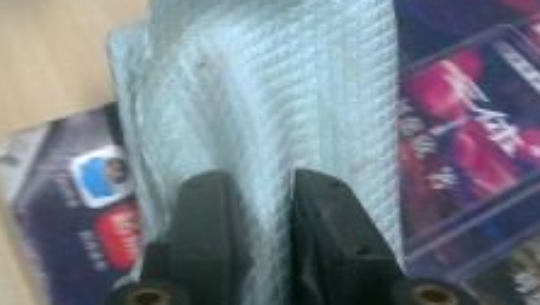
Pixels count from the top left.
[request] Compute the depth of the surface at (255,13) in camera coordinates. (in meters)
[reply] The camera is 0.108 m from the surface at (255,13).
[request] Tell me the distance between the camera and the surface at (15,39). (in meters)
[reply] That's 0.145 m.
[request] Depth estimate for the surface at (119,8), please. (in meters)
[reply] It's roughly 0.154 m from the lens.
[request] Calculate the distance from the surface at (119,8) to the surface at (255,13). (in meters)
[reply] Best guess: 0.064 m.
[request] what depth is the surface at (405,248) at
(in meters)
[reply] About 0.120 m from the camera.
[request] which of the surface at (526,15) and the surface at (10,279) does the camera see from farther away
[reply] My answer is the surface at (526,15).
[request] camera to the surface at (437,81) distance pls
(in meters)
[reply] The camera is 0.142 m from the surface at (437,81).
